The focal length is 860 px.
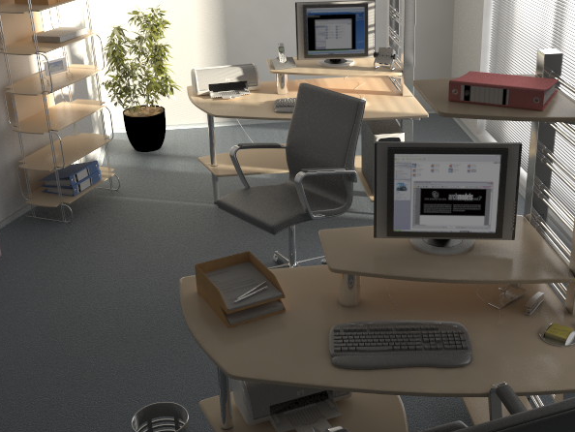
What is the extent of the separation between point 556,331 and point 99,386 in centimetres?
214

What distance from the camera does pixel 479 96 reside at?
9.36ft

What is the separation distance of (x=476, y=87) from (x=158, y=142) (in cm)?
438

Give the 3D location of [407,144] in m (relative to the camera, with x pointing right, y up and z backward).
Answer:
(0.42, 0.25, -3.03)

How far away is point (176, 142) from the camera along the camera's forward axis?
709cm

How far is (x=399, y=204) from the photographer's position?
312cm

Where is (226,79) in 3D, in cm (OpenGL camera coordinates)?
(-40, 90, -570)

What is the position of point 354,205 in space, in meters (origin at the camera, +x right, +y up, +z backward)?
(0.46, 0.07, -5.79)

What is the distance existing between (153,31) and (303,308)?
4062 millimetres

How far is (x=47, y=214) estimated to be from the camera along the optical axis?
5850 millimetres

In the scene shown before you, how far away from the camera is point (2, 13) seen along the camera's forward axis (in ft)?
17.7

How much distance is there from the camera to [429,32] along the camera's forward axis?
731 cm

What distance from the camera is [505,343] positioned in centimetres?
288

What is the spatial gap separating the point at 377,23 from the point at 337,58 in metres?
1.72

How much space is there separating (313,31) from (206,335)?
3087mm

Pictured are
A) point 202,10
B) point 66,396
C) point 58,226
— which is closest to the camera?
point 66,396

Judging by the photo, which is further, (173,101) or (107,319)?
(173,101)

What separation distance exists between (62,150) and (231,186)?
125 centimetres

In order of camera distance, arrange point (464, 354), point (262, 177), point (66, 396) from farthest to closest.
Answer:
1. point (262, 177)
2. point (66, 396)
3. point (464, 354)

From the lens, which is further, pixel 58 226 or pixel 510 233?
pixel 58 226

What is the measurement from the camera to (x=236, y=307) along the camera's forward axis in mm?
3033

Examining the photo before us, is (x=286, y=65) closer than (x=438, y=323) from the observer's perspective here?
No

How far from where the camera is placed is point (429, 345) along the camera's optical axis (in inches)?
112
